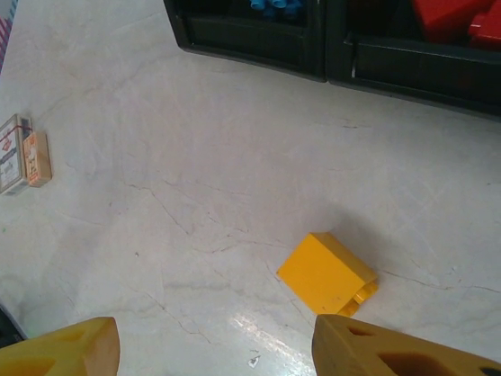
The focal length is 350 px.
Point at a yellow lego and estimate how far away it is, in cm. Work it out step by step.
Position in the image: (326, 273)
Edges: (295, 250), (359, 305)
Span in pixels = √((359 − 295)² + (305 − 250)²) = 84 px
True span ≈ 4.6 cm
Distance from the camera = focal length × true span ÷ span in pixels = 350 × 4.6 ÷ 84 = 19.2 cm
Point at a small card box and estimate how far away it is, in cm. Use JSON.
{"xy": [18, 154], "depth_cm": 42.3}
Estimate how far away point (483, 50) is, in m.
0.142
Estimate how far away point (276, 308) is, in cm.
23.5
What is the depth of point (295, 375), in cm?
22.5
